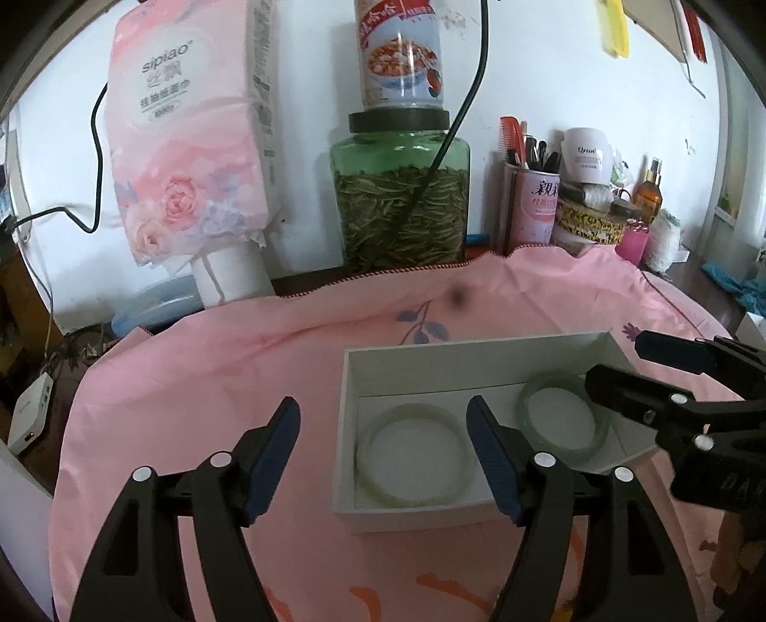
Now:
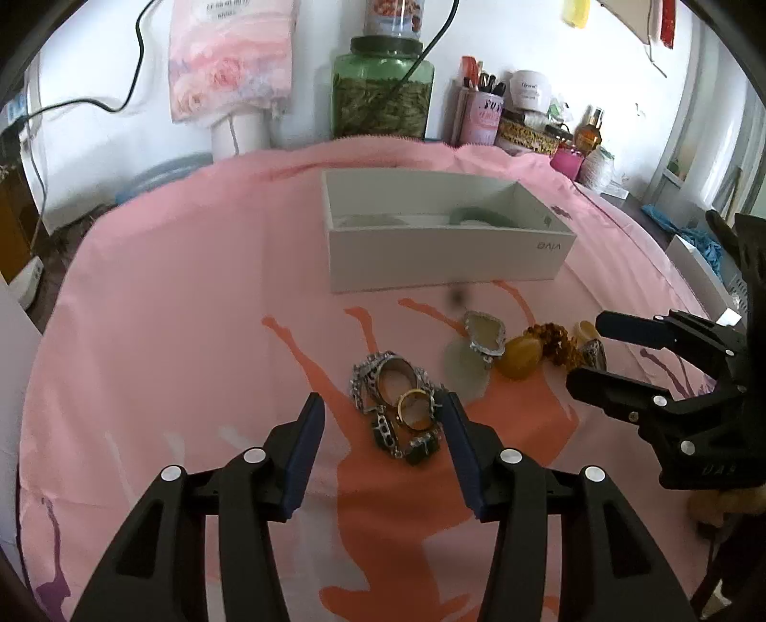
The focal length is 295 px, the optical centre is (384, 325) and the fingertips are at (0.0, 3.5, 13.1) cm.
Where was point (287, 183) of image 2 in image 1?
[281, 353]
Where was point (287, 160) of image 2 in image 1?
[276, 320]
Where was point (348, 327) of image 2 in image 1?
[354, 612]
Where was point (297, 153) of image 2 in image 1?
[292, 306]
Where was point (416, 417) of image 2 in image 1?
out of view
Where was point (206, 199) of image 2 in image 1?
[194, 363]
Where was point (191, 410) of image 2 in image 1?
out of view
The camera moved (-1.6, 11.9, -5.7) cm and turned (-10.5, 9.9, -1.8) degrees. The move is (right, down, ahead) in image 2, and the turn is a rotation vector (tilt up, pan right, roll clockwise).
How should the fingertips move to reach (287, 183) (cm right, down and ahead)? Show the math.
In image 1: (281, 353)
Lens distortion: too large to triangulate
Depth by eye ≈ 25.3 cm
Right of the camera ≈ -9.5 cm
Down from the camera ≈ -13.8 cm
From the fingertips = (right, down, depth) - fingertips = (-9.5, -13.8, 25.3) - (0.0, 3.5, 13.1) = (-9.5, -17.3, 12.2) cm
Between the fingers? no
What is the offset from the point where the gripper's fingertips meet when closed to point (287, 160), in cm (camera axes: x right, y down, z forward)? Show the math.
In image 1: (276, 320)
Lens distortion: too large to triangulate
Depth by eye ≈ 24.8 cm
Right of the camera ≈ -9.7 cm
Down from the camera ≈ -16.4 cm
From the fingertips = (right, down, depth) - fingertips = (-9.7, -16.4, 24.8) - (0.0, 3.5, 13.1) = (-9.7, -19.9, 11.7) cm
Between the fingers? no
